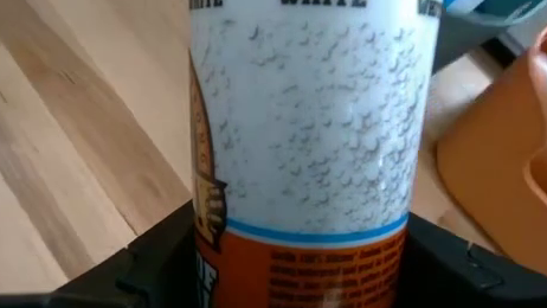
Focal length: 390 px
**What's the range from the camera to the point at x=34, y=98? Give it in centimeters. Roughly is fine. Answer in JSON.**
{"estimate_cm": 26}

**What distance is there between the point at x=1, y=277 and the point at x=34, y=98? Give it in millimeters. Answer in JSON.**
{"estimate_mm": 118}

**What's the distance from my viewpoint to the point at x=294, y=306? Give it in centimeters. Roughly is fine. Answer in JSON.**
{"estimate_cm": 6}

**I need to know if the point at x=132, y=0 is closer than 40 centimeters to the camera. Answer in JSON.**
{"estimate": true}

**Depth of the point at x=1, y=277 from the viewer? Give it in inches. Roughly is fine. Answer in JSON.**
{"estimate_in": 8}

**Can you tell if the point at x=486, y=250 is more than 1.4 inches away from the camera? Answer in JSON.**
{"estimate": true}

